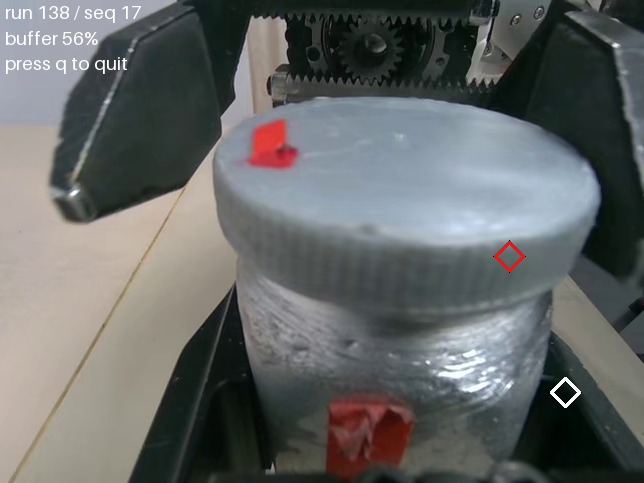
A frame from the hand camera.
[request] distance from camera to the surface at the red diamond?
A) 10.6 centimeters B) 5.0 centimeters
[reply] B) 5.0 centimeters
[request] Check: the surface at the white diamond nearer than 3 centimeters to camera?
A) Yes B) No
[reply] B) No
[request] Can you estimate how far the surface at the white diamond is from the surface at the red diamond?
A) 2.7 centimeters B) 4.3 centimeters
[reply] A) 2.7 centimeters
